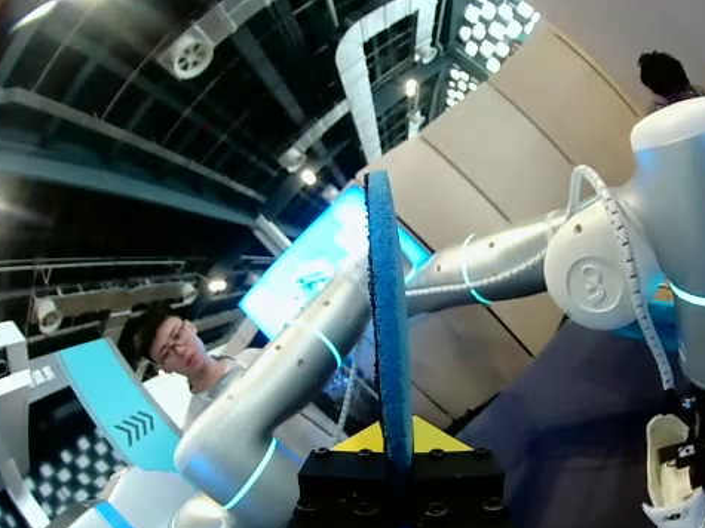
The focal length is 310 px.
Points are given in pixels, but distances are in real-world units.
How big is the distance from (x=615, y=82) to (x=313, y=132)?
198.05 inches

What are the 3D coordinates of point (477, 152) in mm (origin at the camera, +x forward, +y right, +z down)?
(2119, 898, -871)

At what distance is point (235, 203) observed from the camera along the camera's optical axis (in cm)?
626.9

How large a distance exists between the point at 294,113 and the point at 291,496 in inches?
233.73

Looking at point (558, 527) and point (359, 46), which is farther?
point (359, 46)

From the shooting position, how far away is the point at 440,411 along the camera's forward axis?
2136 millimetres

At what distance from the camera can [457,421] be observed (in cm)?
207.3

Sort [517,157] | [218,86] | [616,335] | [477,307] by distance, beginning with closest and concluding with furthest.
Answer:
1. [616,335]
2. [477,307]
3. [517,157]
4. [218,86]

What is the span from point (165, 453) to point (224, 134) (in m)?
4.817

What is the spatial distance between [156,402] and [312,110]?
5.365m

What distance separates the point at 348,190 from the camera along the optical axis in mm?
1863

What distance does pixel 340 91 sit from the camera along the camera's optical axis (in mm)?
5263

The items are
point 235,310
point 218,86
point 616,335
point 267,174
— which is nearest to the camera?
point 616,335

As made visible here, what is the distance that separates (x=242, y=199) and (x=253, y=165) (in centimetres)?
78.4

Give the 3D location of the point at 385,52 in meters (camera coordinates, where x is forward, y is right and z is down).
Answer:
(4.970, 0.427, -4.068)

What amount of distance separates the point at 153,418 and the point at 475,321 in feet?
8.565

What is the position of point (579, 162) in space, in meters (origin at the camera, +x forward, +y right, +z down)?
(1.952, 1.774, -0.904)

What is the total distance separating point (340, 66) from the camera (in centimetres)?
431.7

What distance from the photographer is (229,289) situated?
6828mm

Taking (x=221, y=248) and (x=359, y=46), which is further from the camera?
(x=221, y=248)

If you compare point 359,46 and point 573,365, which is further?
point 359,46

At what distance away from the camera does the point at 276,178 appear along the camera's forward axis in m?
6.565

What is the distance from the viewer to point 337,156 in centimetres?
687.5
